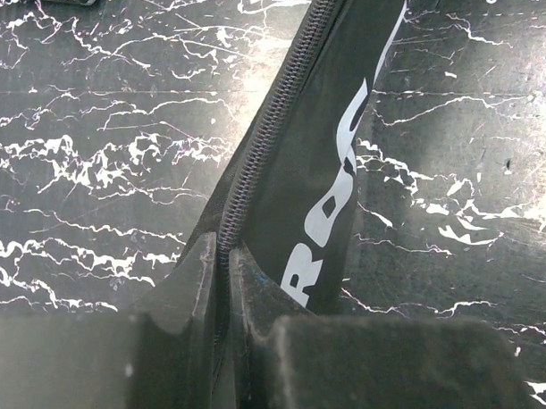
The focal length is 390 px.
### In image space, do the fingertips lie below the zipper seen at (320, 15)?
Yes.

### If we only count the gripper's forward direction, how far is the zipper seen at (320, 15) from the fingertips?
51 millimetres.

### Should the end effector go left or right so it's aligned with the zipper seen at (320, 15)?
Easy: right.

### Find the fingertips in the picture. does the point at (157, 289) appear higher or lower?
In the picture, the point at (157, 289) appears lower than the fingertips.

